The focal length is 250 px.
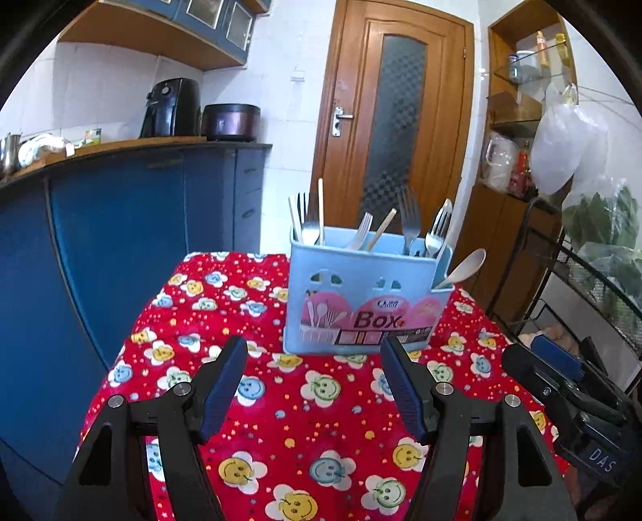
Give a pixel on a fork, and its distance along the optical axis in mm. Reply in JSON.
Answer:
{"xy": [307, 218], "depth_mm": 258}

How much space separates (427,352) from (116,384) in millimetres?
365

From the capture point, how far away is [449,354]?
0.278 metres

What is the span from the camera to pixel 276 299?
0.375 metres

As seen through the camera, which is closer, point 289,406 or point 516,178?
point 289,406

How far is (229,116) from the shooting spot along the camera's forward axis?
0.961m

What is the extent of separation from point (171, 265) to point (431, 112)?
1.479 meters

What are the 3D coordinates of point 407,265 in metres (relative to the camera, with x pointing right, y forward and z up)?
(0.088, 0.227, 0.009)

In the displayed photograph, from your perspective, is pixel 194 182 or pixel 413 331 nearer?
pixel 413 331

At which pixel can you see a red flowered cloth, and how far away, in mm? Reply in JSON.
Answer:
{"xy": [321, 400], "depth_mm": 218}

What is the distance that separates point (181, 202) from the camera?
0.683 meters

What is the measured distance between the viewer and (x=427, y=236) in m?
0.281

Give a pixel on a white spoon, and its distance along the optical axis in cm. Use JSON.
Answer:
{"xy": [461, 266], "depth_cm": 26.2}

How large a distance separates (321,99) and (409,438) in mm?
1477

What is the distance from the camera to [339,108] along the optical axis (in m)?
1.147

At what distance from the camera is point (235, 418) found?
189 mm

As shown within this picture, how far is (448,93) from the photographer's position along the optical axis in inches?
38.78

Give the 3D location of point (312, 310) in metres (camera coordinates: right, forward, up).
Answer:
(-0.004, 0.247, -0.036)

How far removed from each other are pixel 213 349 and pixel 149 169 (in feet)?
1.736

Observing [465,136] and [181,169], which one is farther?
[465,136]
